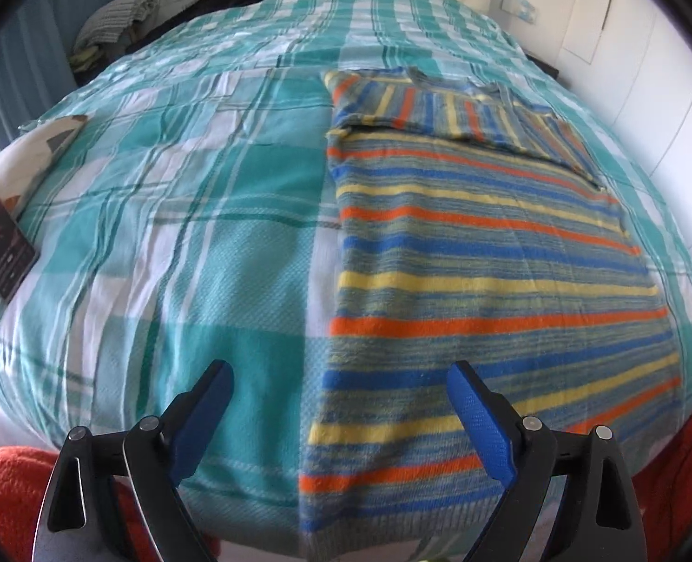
- How far away from the viewer does point (121, 356) sit in inches?
- 5.0 inches
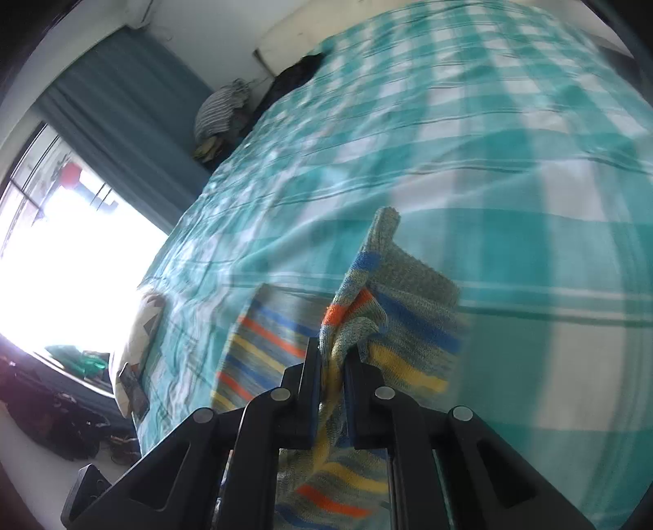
- How far away from the viewer does point (397, 196) sit in inches?
- 10.2 inches
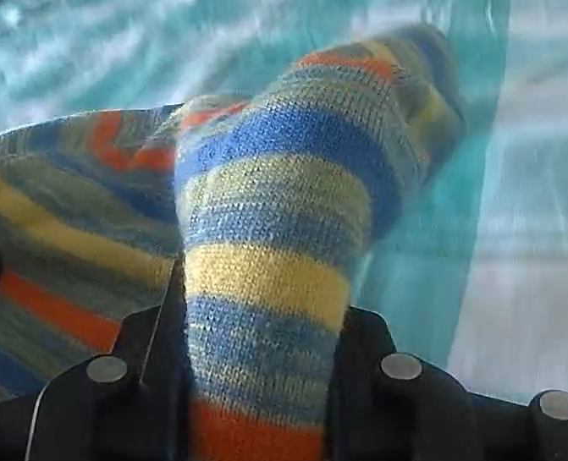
- How far away from the viewer does point (333, 407) sit in inches?
- 3.0 inches
